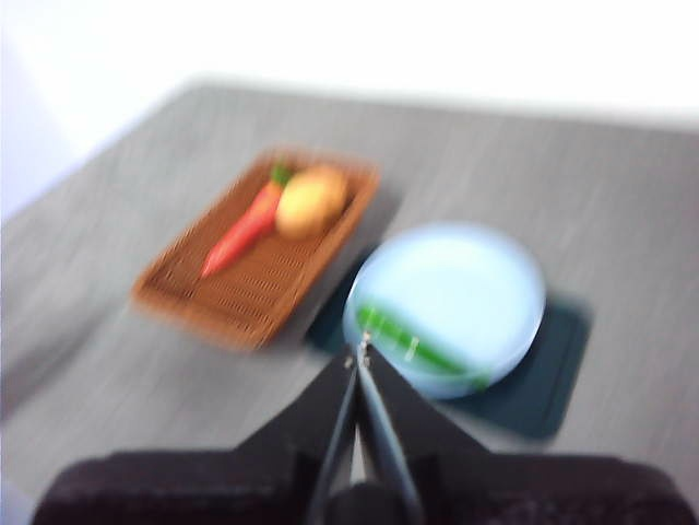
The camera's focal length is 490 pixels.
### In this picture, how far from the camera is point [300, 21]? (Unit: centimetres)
Looks like 82.9 centimetres.

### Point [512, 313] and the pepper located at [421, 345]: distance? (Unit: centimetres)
Close to 9.9 centimetres.

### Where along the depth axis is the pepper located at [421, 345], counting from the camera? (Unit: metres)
It's about 0.493 metres away.

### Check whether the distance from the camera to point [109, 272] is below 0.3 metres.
no

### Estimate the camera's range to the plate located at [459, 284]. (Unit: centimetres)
54.1 centimetres from the camera.

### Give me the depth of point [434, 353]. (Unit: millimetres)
It's 486 millimetres away.

